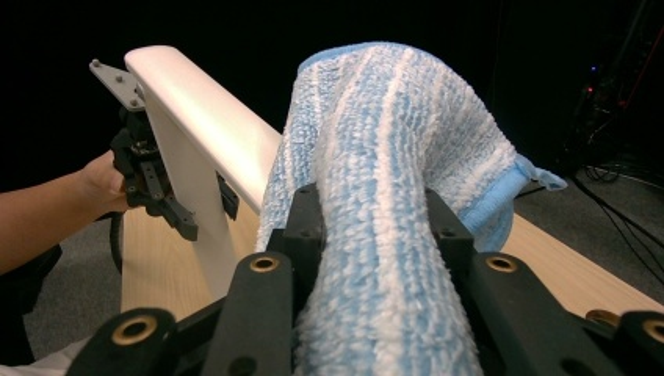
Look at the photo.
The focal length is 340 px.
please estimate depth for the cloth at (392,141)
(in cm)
approximately 9.1 centimetres
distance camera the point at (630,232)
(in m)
approximately 1.452 metres
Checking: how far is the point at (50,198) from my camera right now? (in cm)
approximately 37.3 centimetres
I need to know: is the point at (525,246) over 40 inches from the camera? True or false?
false
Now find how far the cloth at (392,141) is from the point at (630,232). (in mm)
approximately 1872 millimetres
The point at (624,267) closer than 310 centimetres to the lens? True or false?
true
